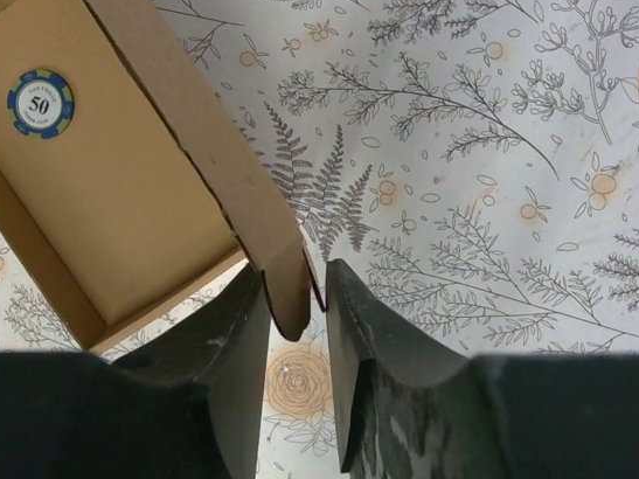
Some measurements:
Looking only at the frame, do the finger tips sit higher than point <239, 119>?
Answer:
no
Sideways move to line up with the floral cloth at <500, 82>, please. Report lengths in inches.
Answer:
right 4 inches
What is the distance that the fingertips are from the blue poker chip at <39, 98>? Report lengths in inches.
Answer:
9 inches
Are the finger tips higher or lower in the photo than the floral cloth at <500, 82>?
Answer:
lower
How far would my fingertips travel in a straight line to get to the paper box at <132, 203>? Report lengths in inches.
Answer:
7 inches
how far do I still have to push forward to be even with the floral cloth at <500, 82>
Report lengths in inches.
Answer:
6 inches
